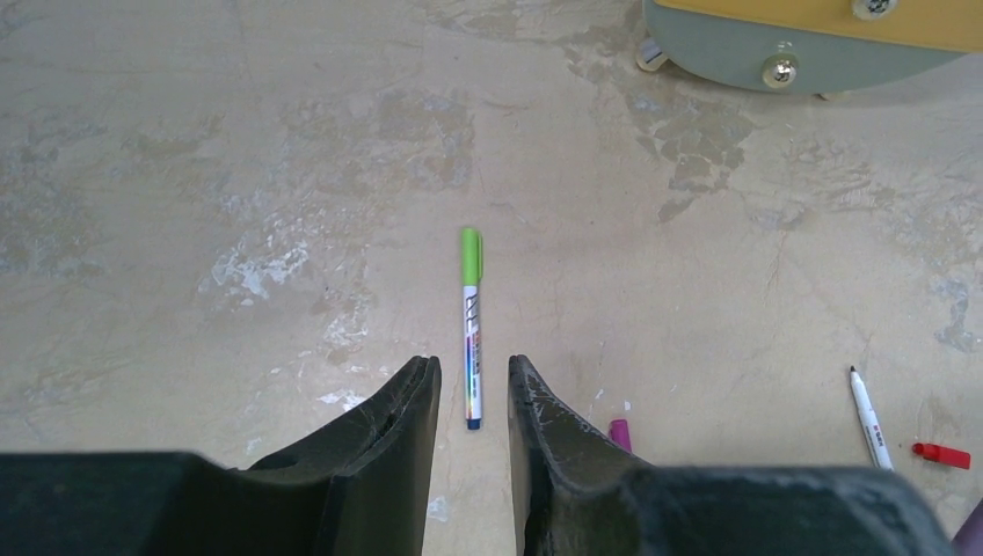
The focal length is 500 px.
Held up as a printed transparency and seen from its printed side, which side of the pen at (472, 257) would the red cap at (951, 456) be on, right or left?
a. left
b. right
b

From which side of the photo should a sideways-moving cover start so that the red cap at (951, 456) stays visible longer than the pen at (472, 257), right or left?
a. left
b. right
a

